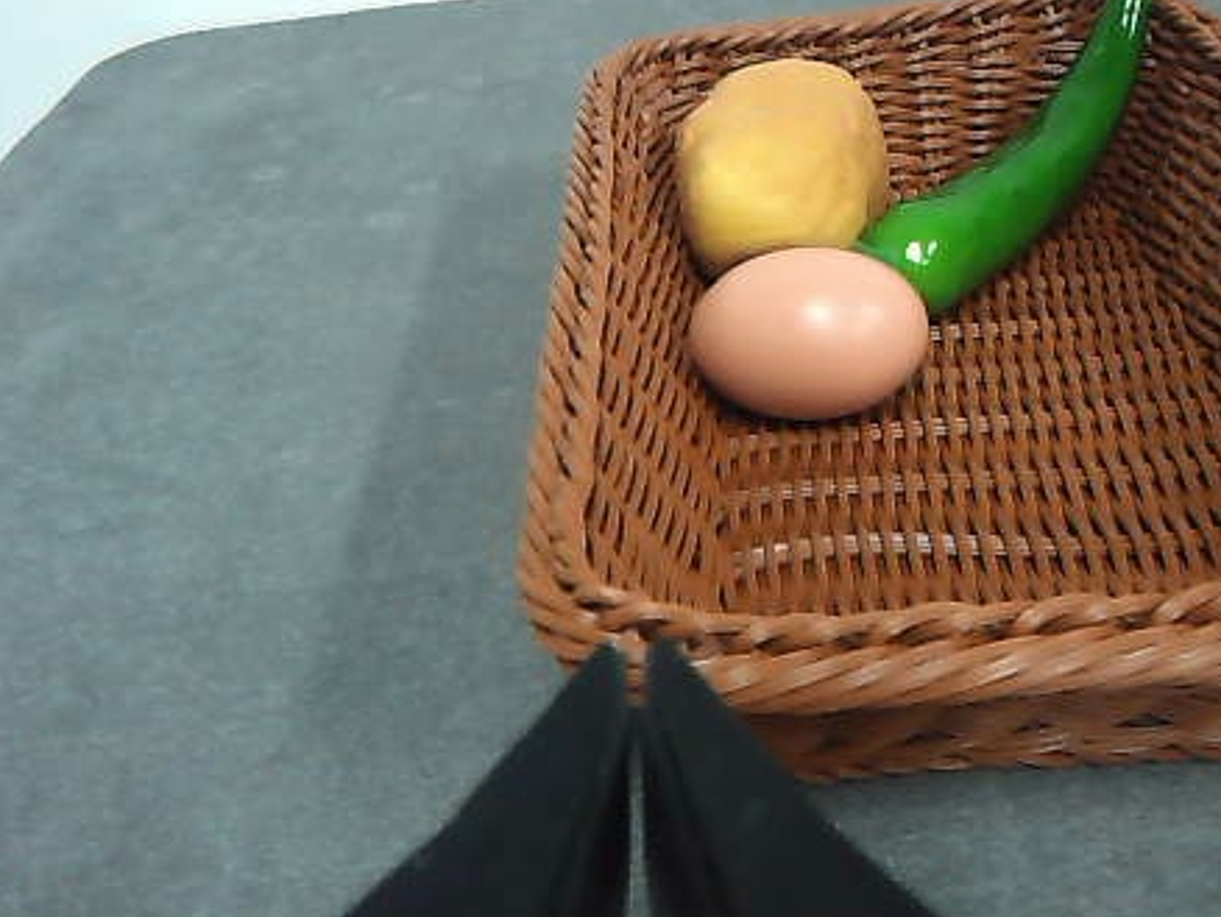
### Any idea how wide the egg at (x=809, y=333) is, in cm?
about 5.9 cm

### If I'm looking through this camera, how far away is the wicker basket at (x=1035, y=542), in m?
about 0.287 m

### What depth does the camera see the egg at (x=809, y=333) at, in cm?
about 30.5 cm

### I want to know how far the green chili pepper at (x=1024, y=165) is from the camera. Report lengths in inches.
about 14.5 in

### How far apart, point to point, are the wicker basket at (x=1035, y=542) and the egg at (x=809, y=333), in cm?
about 7.1 cm

